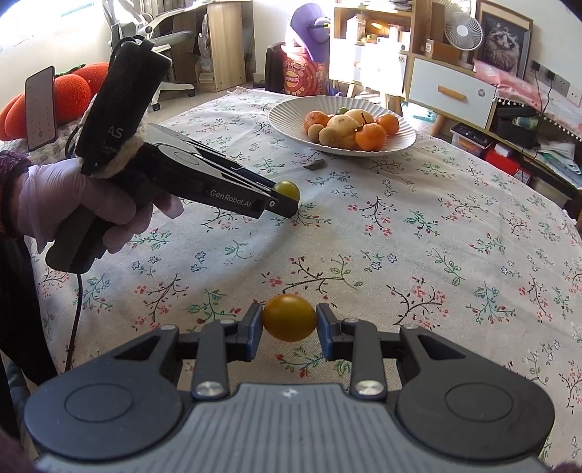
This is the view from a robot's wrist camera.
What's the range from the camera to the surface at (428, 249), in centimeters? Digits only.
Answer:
23.0
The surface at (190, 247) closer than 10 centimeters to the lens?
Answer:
no
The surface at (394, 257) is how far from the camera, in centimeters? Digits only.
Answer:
22.6
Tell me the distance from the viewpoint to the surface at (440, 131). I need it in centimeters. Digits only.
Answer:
103.8
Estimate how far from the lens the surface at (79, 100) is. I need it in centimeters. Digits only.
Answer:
35.8
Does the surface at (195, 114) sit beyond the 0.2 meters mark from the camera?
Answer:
yes
